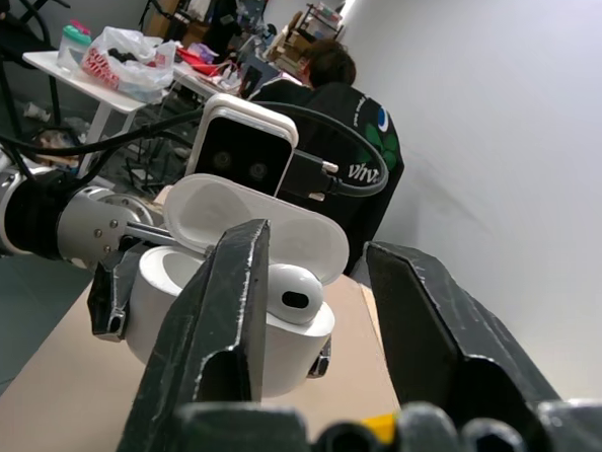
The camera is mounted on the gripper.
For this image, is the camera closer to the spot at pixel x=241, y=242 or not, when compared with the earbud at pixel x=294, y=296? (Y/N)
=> Y
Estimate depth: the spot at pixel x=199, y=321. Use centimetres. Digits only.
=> 6.0
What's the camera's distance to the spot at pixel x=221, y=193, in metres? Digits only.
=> 0.168
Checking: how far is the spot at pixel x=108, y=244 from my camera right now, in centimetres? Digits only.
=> 25.9
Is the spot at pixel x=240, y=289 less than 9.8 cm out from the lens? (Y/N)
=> Y
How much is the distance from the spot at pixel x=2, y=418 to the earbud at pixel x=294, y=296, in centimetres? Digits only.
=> 22.8
